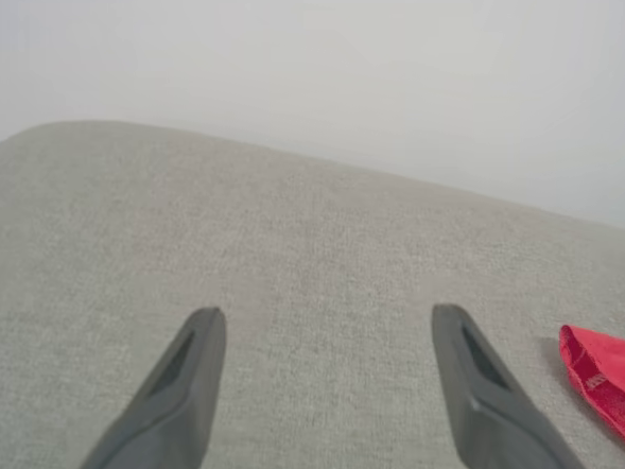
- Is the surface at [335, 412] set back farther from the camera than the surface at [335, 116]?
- no
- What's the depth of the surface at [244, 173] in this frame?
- 41.9 centimeters
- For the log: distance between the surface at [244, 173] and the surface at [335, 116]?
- 26.0 centimeters
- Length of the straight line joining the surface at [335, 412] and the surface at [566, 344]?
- 14.4 centimeters
